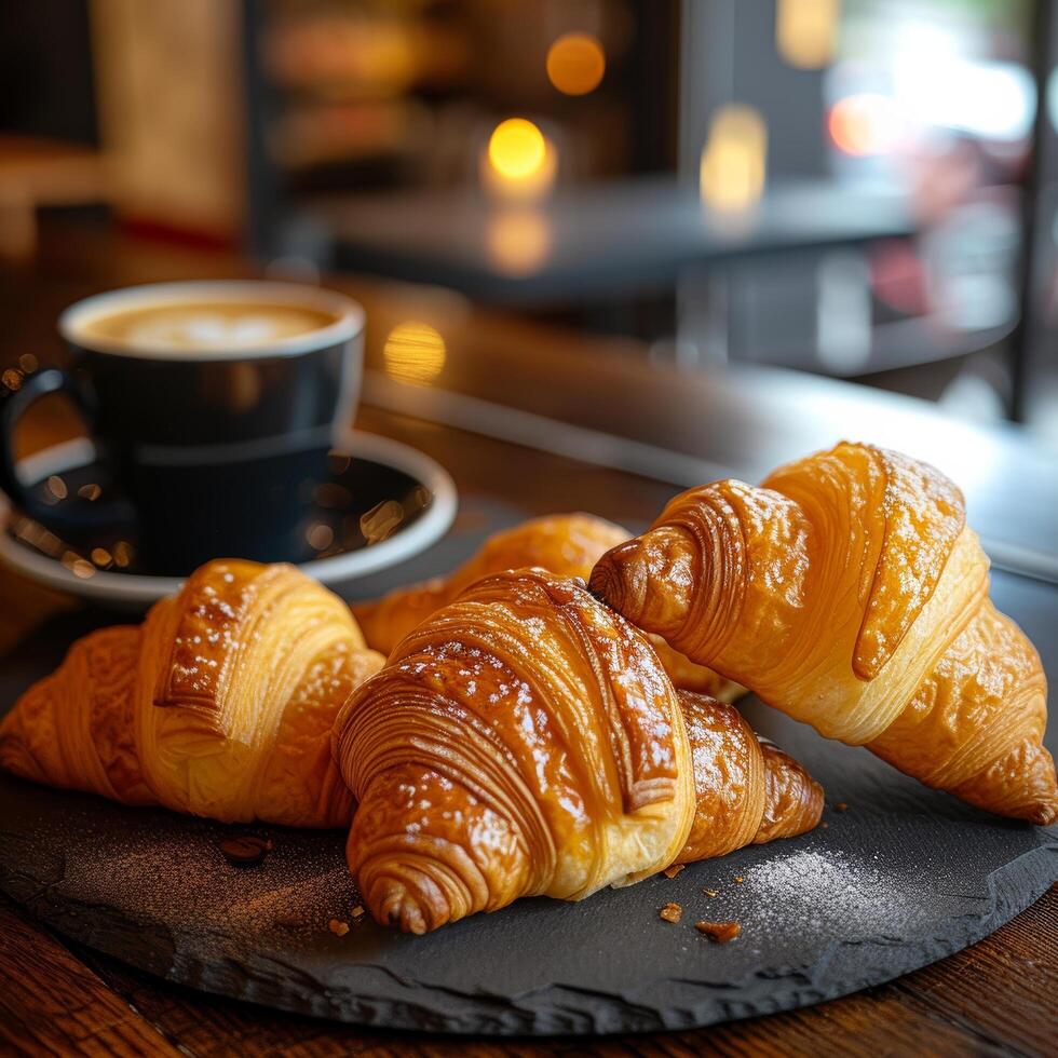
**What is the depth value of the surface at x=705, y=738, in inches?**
23 in

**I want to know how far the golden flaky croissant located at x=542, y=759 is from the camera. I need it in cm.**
55 cm

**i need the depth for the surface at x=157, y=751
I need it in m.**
0.60 m

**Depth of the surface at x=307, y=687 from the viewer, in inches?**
24 in

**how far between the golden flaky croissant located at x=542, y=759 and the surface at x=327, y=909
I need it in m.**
0.07 m

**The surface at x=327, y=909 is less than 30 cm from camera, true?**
no

